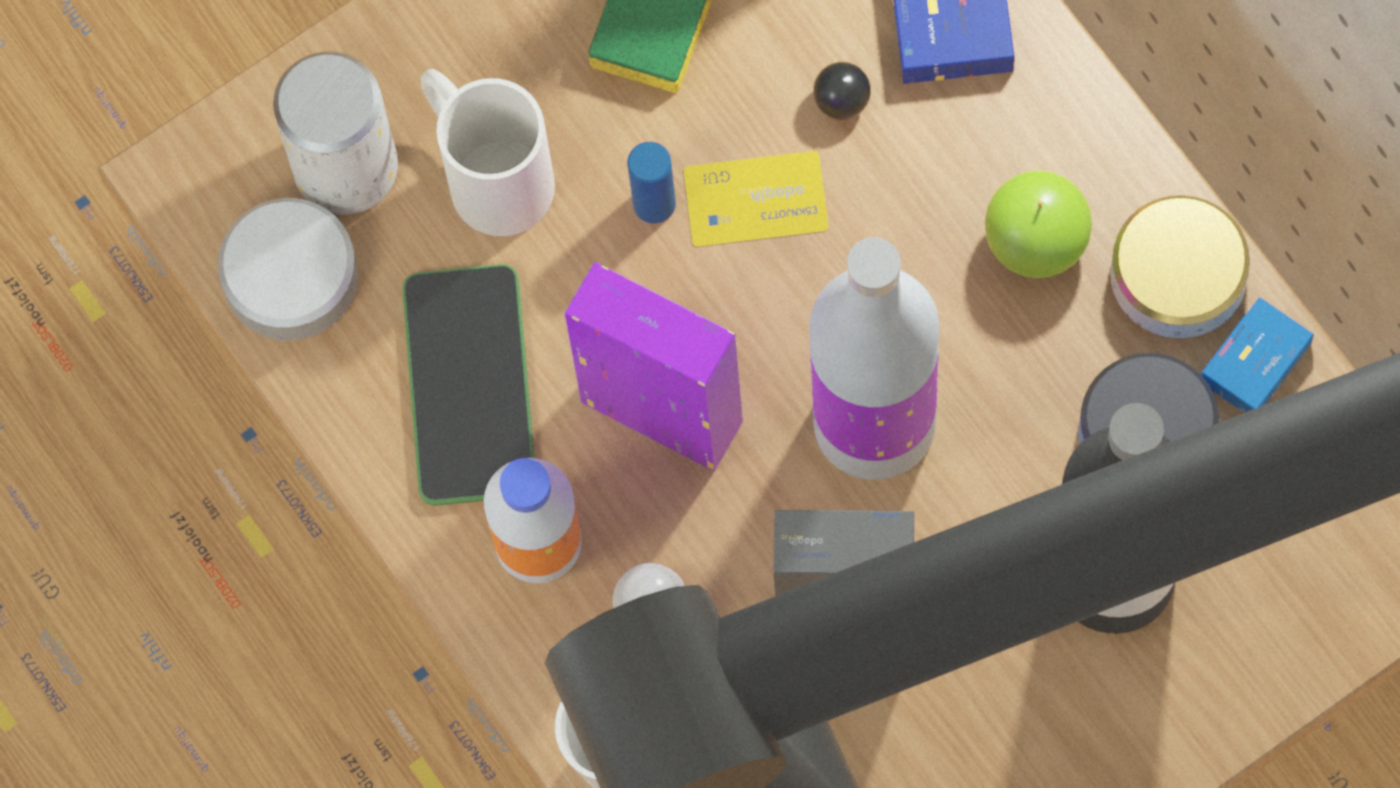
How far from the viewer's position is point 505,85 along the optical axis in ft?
10.361

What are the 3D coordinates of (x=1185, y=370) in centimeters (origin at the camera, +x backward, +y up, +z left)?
(-316.0, 1.4, -29.8)

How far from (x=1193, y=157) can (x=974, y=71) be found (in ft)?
1.416

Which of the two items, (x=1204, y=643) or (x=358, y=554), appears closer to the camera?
(x=1204, y=643)

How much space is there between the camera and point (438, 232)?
3242 mm

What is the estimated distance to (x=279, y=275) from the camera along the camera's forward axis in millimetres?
3199

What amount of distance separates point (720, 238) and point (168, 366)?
0.856m

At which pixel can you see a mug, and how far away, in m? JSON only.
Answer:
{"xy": [492, 152], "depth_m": 3.252}

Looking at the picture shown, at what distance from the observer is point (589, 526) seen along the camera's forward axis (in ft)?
10.433

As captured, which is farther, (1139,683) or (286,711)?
(286,711)

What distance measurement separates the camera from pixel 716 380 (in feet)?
9.992

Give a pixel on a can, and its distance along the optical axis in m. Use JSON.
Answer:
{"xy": [1180, 266], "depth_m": 3.181}

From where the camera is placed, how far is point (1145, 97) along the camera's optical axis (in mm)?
3660

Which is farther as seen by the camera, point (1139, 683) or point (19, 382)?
point (19, 382)

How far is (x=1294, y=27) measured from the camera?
3255mm

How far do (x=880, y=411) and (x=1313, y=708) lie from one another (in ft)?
1.087

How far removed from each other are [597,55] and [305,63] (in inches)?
7.98

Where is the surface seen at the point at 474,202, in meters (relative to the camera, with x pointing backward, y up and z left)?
(-3.188, 0.118, 0.139)

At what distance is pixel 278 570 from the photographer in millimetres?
3921
